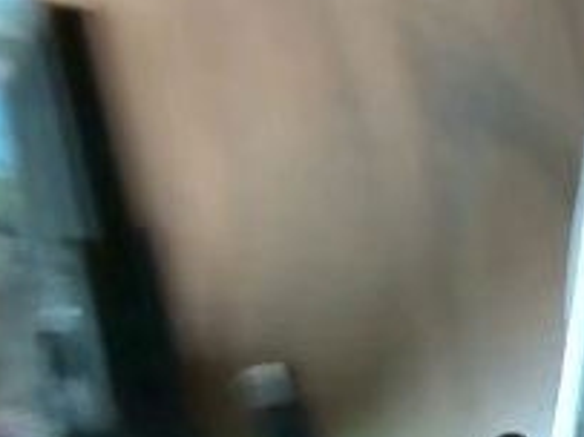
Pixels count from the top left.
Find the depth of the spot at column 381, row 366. 25.9 centimetres
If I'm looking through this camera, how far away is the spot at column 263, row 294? 30.9 centimetres
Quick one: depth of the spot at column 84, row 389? 35.1 centimetres
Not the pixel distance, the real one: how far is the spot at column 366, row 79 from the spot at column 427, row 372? 8.2 centimetres
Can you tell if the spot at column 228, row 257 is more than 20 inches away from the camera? No
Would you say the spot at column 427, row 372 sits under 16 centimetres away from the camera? No
